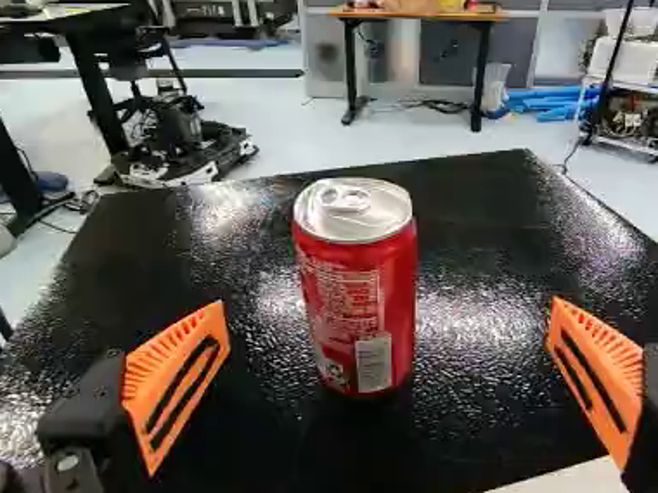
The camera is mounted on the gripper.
1. Checking: how far is the point at (475,422) from the red can at (355,293)?
A: 94 millimeters
B: 57 millimeters
C: 21 millimeters
D: 35 millimeters
A
2. Straight-line distance, the point at (388,417) to the point at (33,471)?
A: 144 millimeters
B: 220 millimeters
A
3. What's the depth of the point at (341,47) in this frame?
A: 1888 millimeters
B: 1139 millimeters
C: 688 millimeters
D: 3129 millimeters
D
